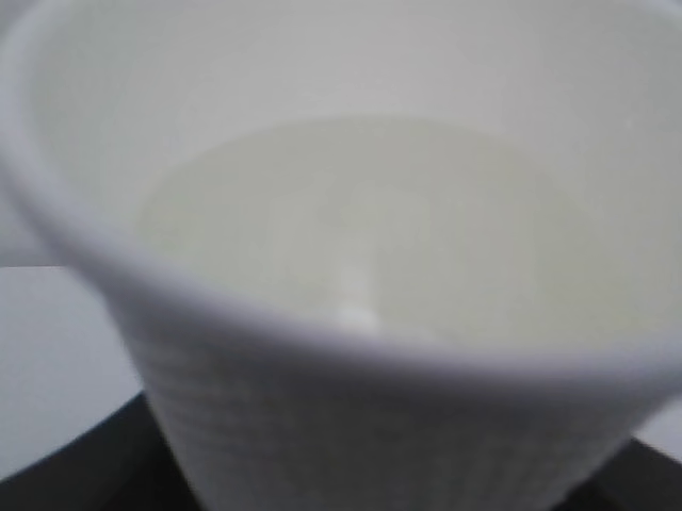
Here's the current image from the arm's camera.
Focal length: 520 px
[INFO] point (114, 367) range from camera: 0.332 m.
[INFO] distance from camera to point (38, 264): 0.441 m.
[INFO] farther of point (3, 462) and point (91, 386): Point (91, 386).
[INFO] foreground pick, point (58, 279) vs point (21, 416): Point (21, 416).
